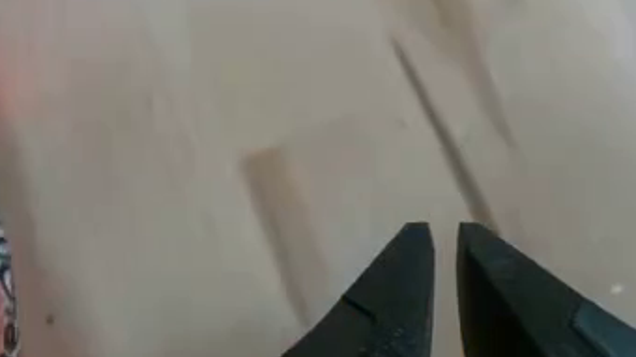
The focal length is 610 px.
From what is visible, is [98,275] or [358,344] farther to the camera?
[98,275]

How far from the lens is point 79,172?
15.1cm

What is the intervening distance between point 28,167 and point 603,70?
135 millimetres

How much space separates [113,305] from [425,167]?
0.07 m

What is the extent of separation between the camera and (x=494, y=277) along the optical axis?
8.0 cm

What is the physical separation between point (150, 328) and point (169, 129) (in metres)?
0.04

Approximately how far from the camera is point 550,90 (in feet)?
0.42

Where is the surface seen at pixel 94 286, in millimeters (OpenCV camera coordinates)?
(-49, 24, 144)

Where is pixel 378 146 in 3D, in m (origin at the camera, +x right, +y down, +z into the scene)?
(0.014, -0.007, 0.136)

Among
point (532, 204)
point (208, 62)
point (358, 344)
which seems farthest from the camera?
point (208, 62)

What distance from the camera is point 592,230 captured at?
0.398 feet

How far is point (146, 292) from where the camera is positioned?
5.56 inches

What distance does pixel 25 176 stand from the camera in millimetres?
154

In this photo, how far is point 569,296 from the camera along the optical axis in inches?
2.90

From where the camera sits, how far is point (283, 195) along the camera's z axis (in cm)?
13.9

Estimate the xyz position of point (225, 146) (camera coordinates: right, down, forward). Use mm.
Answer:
(-21, -7, 144)

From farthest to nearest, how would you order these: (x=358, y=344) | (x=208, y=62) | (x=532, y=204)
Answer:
1. (x=208, y=62)
2. (x=532, y=204)
3. (x=358, y=344)

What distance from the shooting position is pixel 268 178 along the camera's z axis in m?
0.14

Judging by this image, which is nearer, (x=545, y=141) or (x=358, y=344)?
(x=358, y=344)

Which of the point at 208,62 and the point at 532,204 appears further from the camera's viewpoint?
the point at 208,62

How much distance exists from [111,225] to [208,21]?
5.3 cm

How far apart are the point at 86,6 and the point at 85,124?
3.1cm
